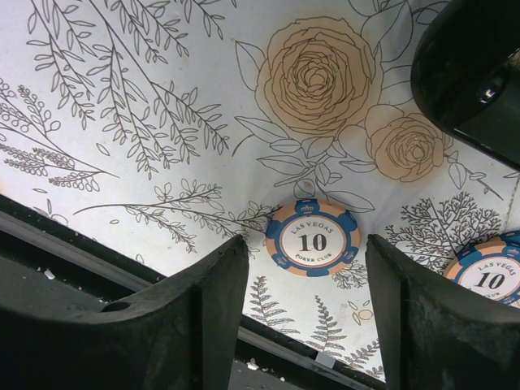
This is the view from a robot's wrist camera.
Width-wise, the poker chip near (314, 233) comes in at 3.9cm.
